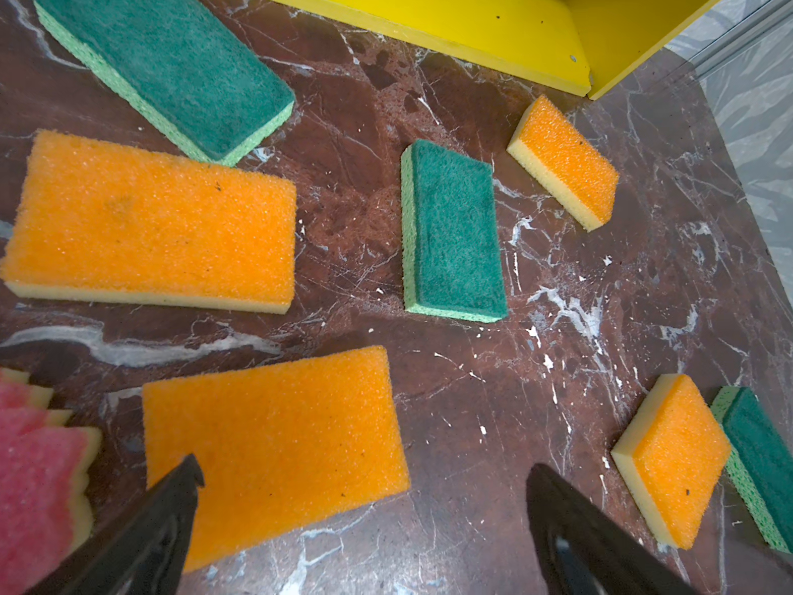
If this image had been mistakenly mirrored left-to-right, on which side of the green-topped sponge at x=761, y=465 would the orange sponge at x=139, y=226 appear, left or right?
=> right
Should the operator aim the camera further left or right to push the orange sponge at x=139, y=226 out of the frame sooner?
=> right
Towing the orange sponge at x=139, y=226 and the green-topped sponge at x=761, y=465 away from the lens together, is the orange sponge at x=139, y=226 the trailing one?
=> yes
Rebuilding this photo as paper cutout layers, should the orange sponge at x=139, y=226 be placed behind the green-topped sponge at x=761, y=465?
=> no
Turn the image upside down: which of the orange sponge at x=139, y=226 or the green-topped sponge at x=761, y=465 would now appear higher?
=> the green-topped sponge
